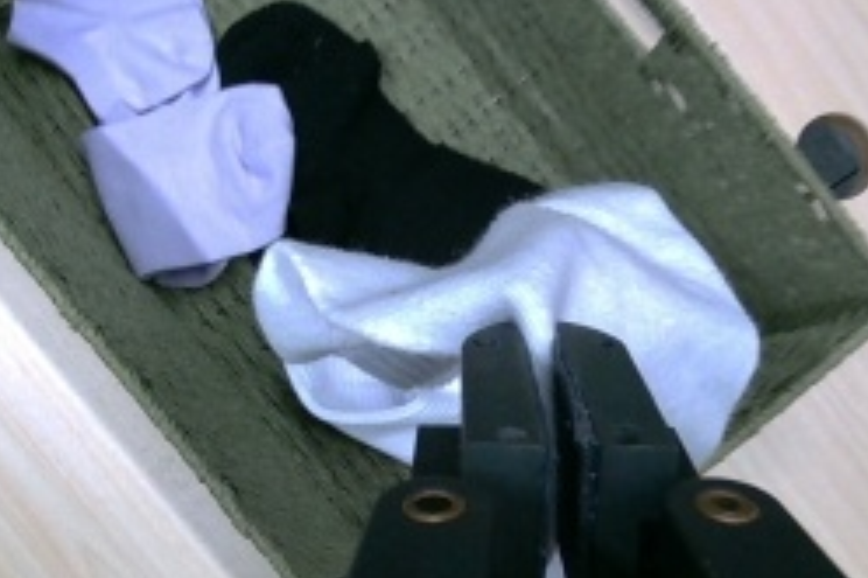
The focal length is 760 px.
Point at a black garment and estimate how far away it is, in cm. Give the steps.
Pixel: (404, 201)
Edges: (287, 227), (390, 103)
Apparent size = √((390 − 287)² + (227 − 103)²) = 161 px
True size ≈ 8.5 cm
Distance from the camera = focal length × true size / apparent size = 760 × 8.5 / 161 = 40.1 cm
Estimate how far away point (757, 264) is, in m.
0.39
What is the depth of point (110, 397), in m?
0.39
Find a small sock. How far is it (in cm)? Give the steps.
Pixel: (190, 162)
Edges: (109, 218), (293, 163)
Apparent size = √((293 − 109)² + (218 − 163)²) = 192 px
True size ≈ 9.4 cm
Distance from the camera = focal length × true size / apparent size = 760 × 9.4 / 192 = 37.2 cm
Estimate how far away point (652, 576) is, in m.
0.08
